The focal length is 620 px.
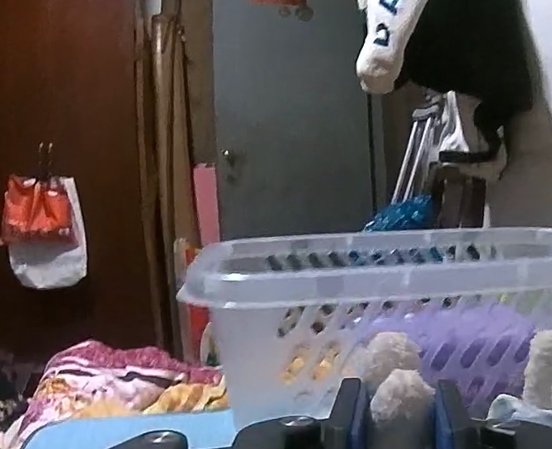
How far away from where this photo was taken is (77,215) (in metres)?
2.394

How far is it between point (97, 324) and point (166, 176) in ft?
2.387

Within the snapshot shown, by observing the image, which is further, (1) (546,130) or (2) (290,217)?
(2) (290,217)

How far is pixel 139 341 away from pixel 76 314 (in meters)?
0.290

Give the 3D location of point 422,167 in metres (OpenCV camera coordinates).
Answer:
(0.496, -0.195, 2.052)

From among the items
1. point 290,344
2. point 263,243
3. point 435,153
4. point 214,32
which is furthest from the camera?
point 214,32

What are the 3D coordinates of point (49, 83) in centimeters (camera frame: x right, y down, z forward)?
(-95.5, -57.6, 238.9)

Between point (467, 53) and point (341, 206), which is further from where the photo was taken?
point (341, 206)

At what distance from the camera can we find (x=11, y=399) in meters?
1.270

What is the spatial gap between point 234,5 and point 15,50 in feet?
3.386

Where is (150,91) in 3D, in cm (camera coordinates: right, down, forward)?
(-57.4, -59.1, 268.6)

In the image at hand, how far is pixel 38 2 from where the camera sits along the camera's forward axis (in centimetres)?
235.2

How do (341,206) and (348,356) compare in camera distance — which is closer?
(348,356)

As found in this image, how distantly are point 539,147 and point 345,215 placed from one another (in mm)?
1524

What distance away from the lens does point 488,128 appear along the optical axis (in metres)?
1.517

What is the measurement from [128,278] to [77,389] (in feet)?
4.201

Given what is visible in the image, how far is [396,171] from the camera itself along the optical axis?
9.335 ft

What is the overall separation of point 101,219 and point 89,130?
36.3cm

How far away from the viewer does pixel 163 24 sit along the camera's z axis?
284.2 cm

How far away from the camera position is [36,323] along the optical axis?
243.1 centimetres

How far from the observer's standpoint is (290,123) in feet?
9.384

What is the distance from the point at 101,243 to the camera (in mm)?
2457

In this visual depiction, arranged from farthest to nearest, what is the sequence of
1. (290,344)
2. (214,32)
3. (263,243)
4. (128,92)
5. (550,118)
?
(214,32), (128,92), (550,118), (263,243), (290,344)
